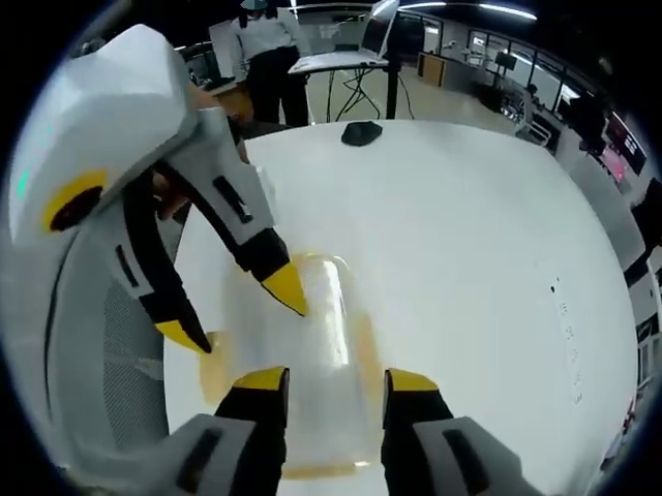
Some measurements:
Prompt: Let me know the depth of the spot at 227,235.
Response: about 9.7 cm

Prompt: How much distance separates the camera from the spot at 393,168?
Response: about 34.6 cm

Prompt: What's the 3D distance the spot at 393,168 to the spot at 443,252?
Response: about 17.9 cm

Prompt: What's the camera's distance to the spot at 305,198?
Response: about 32.0 cm

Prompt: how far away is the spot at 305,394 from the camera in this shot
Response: about 19.1 cm

